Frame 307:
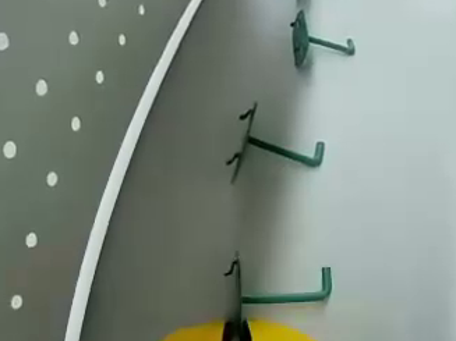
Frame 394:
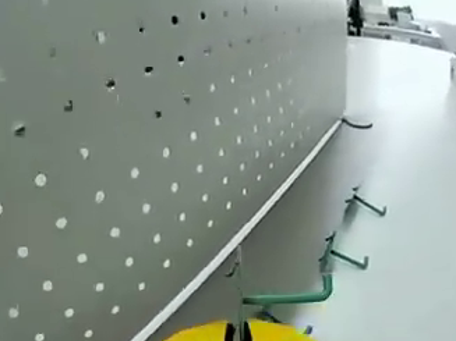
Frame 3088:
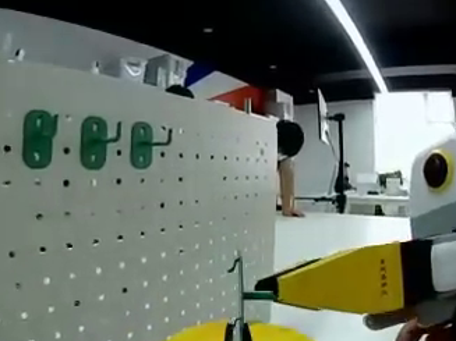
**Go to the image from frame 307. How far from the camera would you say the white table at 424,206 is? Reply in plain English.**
The range from the camera to the white table at 424,206 is 13.0 cm.

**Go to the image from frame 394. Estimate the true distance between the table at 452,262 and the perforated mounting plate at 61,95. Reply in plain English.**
The distance separating the table at 452,262 and the perforated mounting plate at 61,95 is roughly 33.5 cm.

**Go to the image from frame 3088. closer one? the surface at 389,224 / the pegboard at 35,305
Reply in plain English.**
Between the surface at 389,224 and the pegboard at 35,305, the one closer to the camera is the pegboard at 35,305.

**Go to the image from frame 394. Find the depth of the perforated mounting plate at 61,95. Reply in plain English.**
The image puts the perforated mounting plate at 61,95 at a depth of 11.6 cm.

